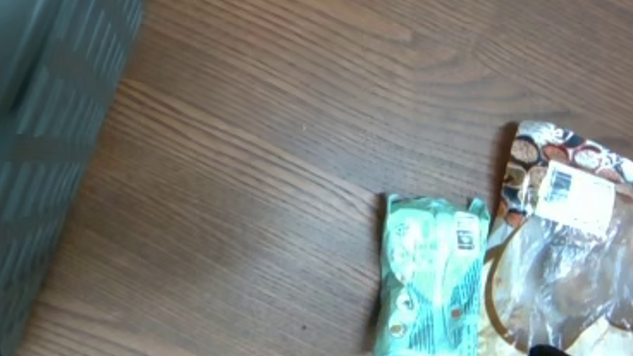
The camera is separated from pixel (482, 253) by 41.2 centimeters.
